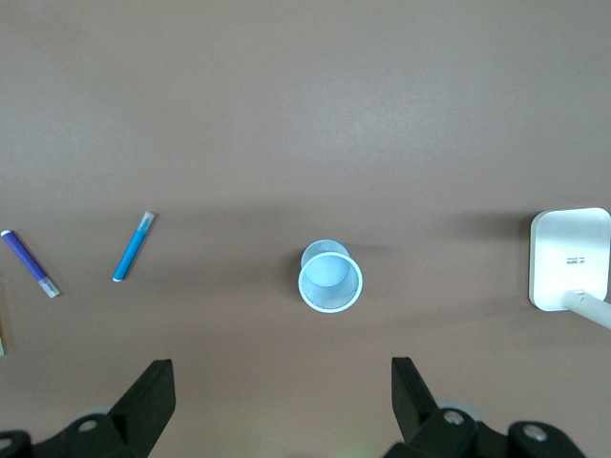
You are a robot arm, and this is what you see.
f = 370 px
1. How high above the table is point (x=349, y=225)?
0.0 cm
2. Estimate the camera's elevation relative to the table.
59.3 cm
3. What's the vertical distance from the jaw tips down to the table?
44.4 cm
